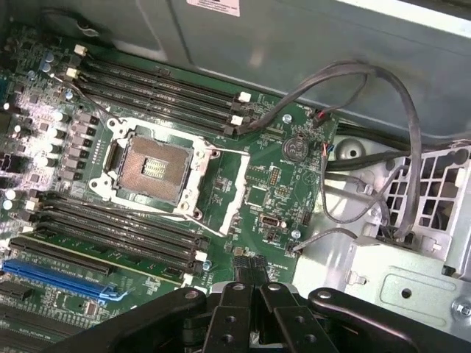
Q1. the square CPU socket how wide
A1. 56 millimeters

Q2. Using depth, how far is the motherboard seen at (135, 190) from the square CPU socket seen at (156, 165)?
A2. 29 millimeters

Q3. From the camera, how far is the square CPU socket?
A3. 253 millimeters

